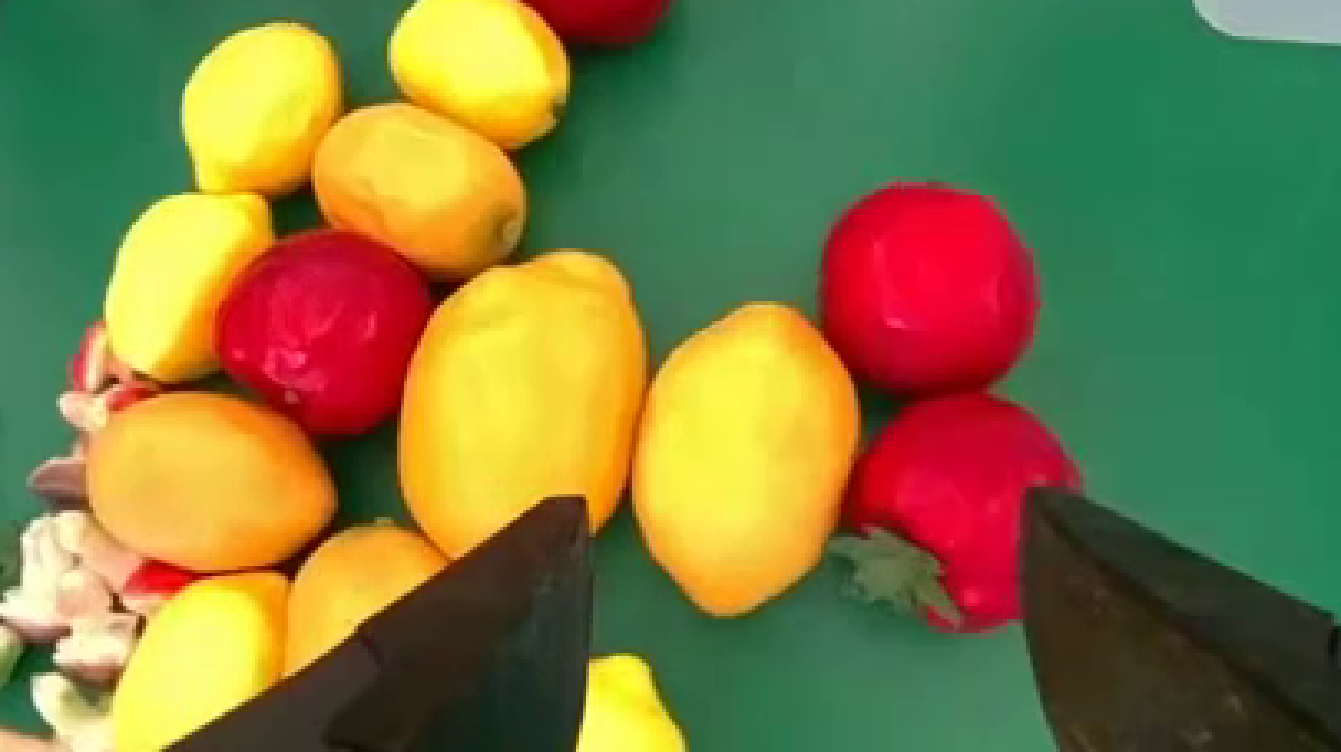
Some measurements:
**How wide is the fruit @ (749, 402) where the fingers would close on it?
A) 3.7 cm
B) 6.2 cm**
B)

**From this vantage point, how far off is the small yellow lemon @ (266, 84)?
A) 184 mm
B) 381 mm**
B)

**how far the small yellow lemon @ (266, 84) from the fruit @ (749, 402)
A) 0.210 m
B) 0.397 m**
A)

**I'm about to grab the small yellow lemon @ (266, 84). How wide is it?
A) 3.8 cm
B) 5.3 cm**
B)

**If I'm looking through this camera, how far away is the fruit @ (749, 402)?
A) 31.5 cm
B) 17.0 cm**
A)

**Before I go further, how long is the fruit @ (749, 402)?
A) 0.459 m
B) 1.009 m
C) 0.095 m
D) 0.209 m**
C)

